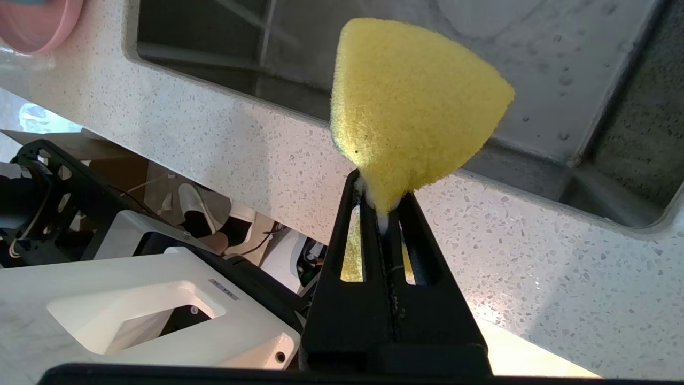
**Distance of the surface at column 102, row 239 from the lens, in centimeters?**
44.1

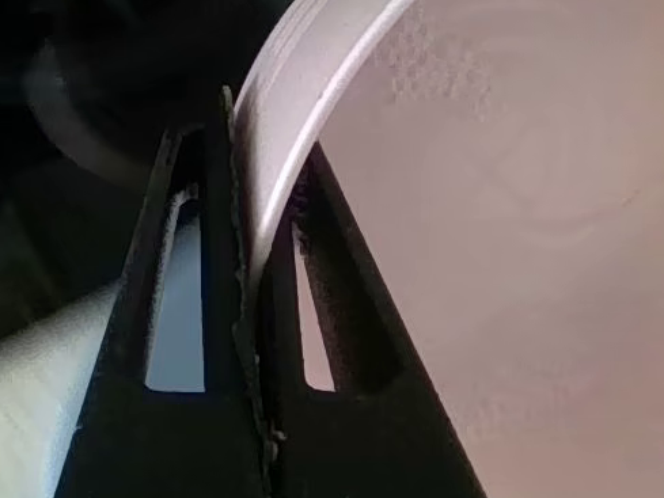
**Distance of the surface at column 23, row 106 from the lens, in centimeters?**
25.7

